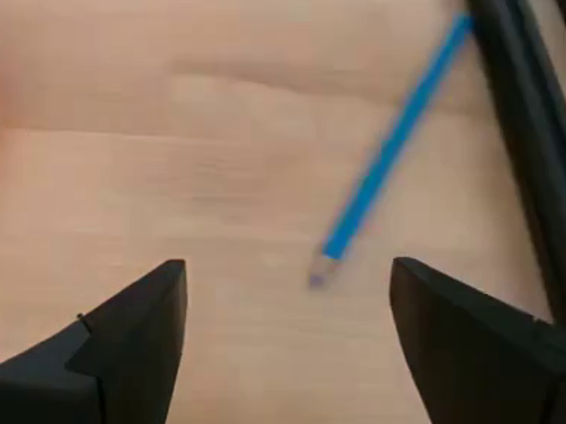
What is the distance between the camera and the blue pencil at (387, 151), in centimeters? about 22.2 cm
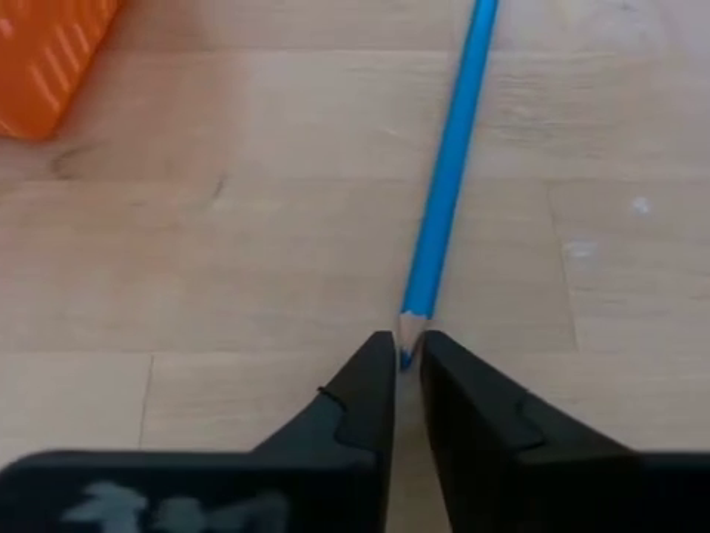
What is the distance between the camera and the blue pencil at (447, 165), in centimeters? about 13.0 cm
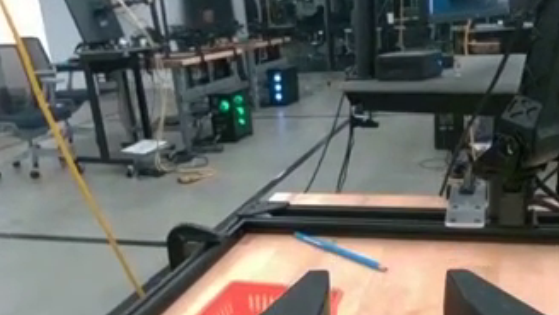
What is the distance between the camera and the point at (128, 40), in centimeters? about 482.1 cm
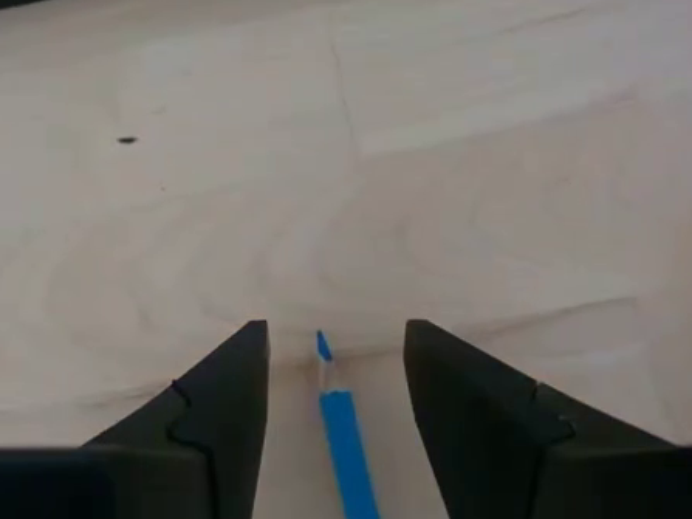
What is the distance between the camera and the blue pen at (339, 440), in centimeters? about 12.0 cm
